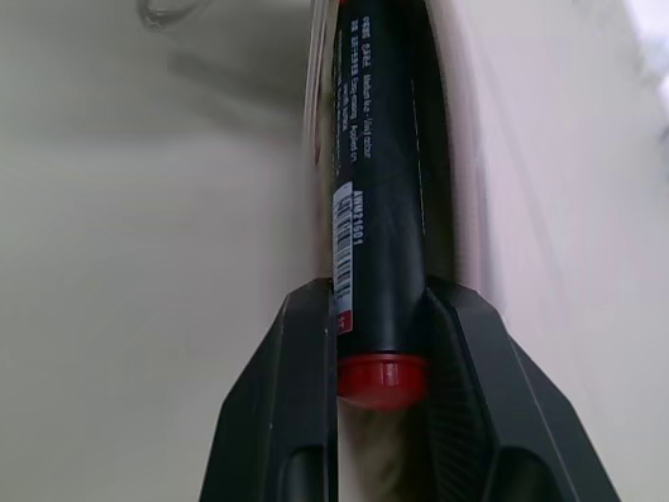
What depth would a depth sensor at the camera report for pixel (388, 261)? I need it in inches. Reply in plain English. 3.6 inches.
How much is the distance from pixel (414, 314) to the red marker @ (380, 183)? I need it in inches. Reply in plain English. Approximately 1.1 inches.
Tell me how far it is between pixel (349, 220) and pixel (381, 350). I need it in inches. Reply in plain English. It comes to 1.1 inches.
Along the viewing direction, how far away is the red marker @ (380, 183)? I need it in inches. Reply in plain English. I'd estimate 3.9 inches.
Hey, which is nearer the camera, pixel (438, 66) or pixel (414, 314)? Reply in plain English. I'd say pixel (414, 314).
distance camera pixel (349, 220)
I need it in inches. Reply in plain English. Around 3.8 inches.
Pixel (401, 244) — depth? I need it in inches. Reply in plain English. It's about 3.7 inches away.
How far from the camera would you say pixel (381, 350) is? I need it in inches. Reply in plain English. That's 3.3 inches.
